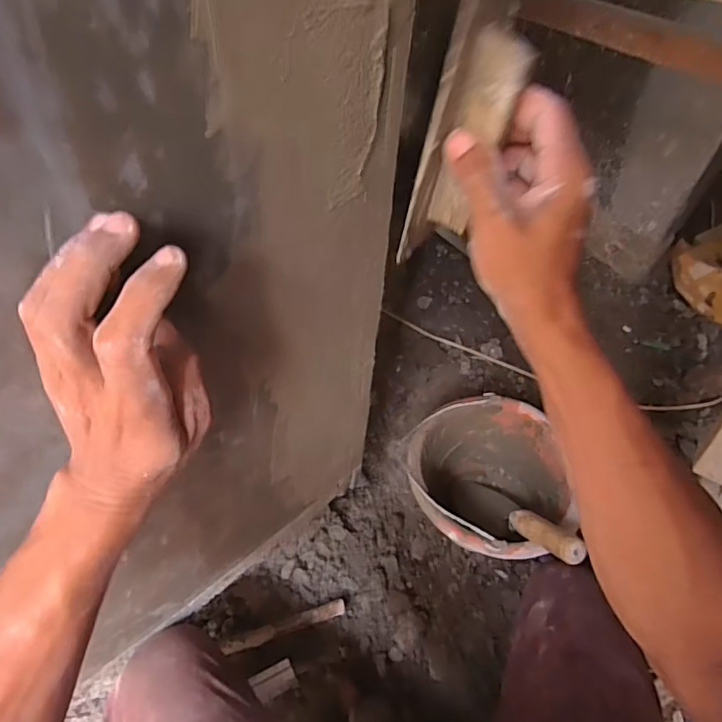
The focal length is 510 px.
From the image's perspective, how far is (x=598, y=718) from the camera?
0.498m

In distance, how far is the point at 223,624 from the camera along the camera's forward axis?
75.1 centimetres

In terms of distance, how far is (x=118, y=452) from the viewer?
0.263 meters

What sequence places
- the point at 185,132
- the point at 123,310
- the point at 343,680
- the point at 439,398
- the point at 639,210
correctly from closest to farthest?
the point at 123,310 < the point at 185,132 < the point at 343,680 < the point at 439,398 < the point at 639,210

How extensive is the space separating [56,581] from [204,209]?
217 millimetres

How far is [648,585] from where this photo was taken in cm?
30.7

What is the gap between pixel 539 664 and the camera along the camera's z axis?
1.895 ft

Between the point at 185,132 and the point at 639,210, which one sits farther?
the point at 639,210

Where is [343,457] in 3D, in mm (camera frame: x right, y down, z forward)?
(-23, 126, 675)

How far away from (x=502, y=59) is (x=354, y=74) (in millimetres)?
84

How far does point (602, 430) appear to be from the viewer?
0.305 m

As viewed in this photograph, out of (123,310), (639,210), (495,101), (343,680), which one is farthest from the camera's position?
(639,210)

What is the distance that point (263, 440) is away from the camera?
502 mm

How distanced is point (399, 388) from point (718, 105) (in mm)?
761

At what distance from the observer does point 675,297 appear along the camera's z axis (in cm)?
122.6

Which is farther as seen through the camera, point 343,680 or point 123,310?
point 343,680

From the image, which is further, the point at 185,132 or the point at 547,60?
the point at 547,60

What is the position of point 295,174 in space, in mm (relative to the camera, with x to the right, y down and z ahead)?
(-41, -117, 321)

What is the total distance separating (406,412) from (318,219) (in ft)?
2.251

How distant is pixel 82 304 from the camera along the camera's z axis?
0.220 metres

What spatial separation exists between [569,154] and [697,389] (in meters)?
0.991

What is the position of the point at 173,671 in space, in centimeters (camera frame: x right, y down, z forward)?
(-19.8, 32.8, 54.3)

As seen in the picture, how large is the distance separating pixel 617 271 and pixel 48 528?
126.6 centimetres
